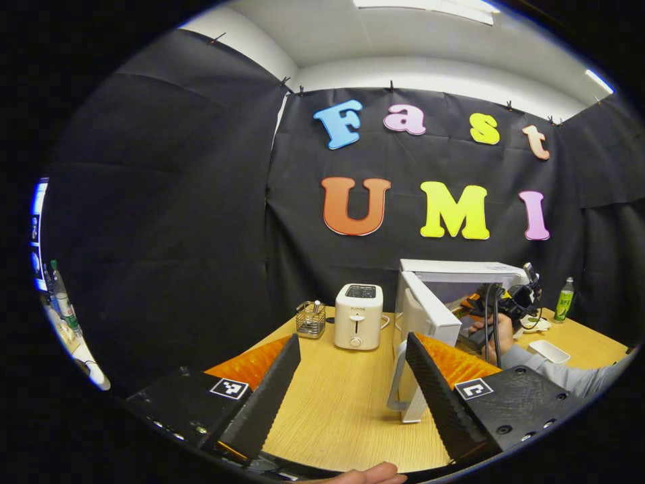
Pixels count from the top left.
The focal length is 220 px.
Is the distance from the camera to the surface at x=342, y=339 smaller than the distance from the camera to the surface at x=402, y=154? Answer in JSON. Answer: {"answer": true}
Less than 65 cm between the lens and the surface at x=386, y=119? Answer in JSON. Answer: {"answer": false}
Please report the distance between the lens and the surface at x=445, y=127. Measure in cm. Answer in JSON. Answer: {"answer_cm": 83.6}
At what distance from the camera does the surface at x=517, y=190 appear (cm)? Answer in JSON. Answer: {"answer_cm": 69.7}
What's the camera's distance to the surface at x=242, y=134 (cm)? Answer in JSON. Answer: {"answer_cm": 81.1}
